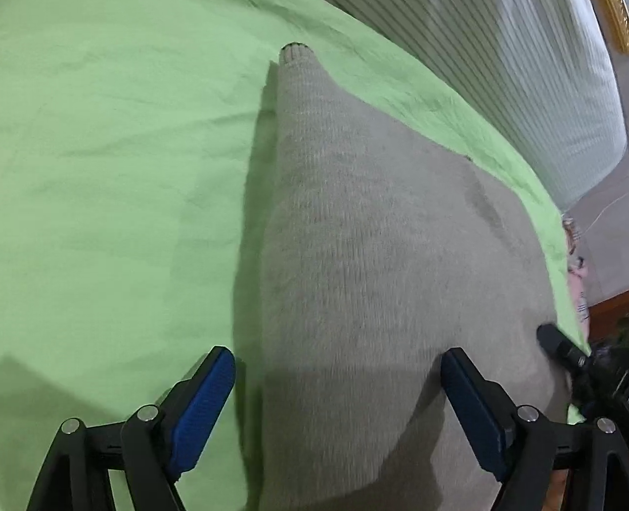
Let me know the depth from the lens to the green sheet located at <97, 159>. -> Around 110 millimeters
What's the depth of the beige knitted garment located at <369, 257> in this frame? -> Around 118 millimeters
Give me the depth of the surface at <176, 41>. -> Around 140 millimeters
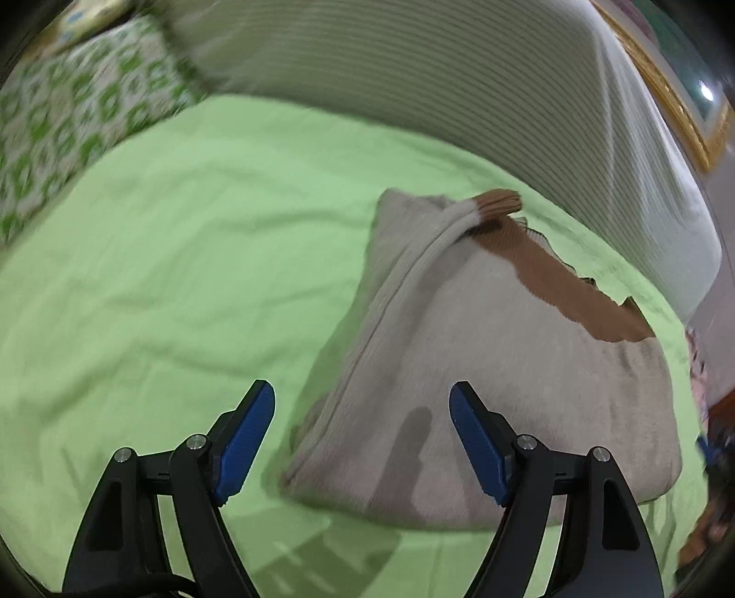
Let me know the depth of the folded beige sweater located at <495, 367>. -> Around 169 millimeters
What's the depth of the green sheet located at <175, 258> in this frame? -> Around 175 millimeters
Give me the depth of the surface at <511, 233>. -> Around 252 millimeters
